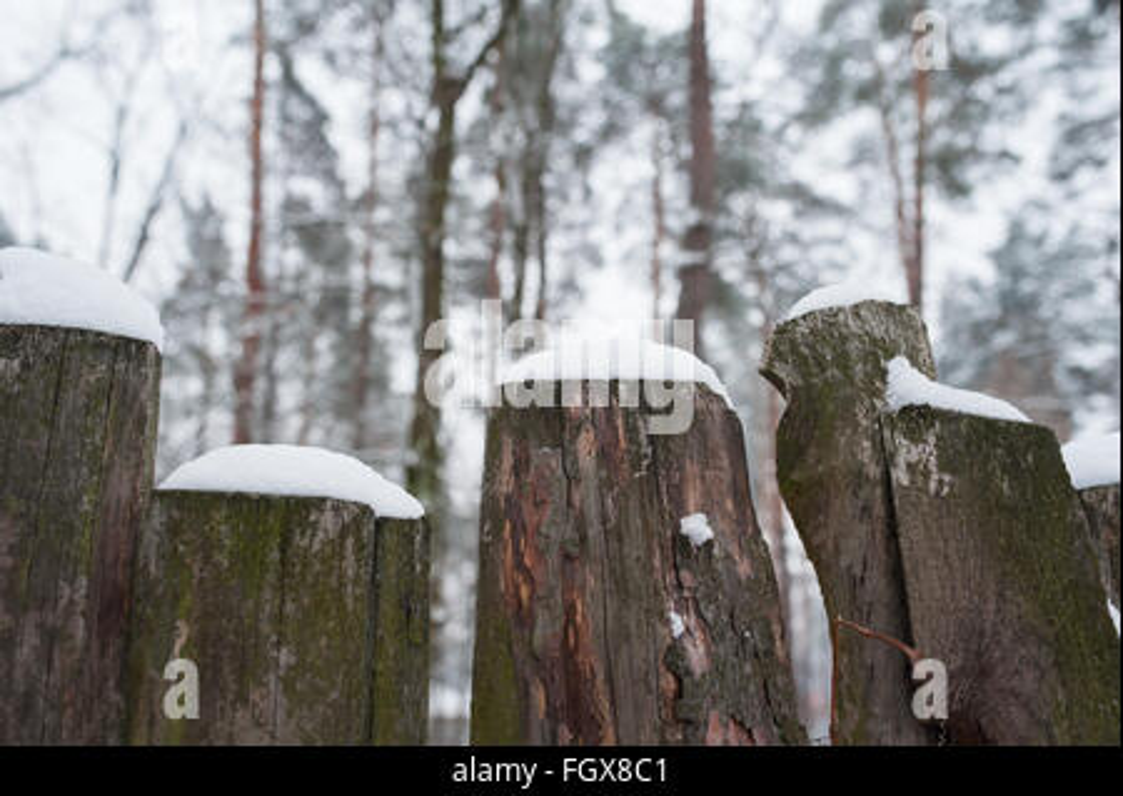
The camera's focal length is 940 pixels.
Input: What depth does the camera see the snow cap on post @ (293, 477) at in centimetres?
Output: Approx. 56 centimetres.
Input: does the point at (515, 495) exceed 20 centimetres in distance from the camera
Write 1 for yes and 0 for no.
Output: 1
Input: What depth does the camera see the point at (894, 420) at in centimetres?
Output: Approx. 57 centimetres.
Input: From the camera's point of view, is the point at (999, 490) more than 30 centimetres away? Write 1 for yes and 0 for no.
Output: 1
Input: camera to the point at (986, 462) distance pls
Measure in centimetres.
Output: Approx. 56 centimetres.
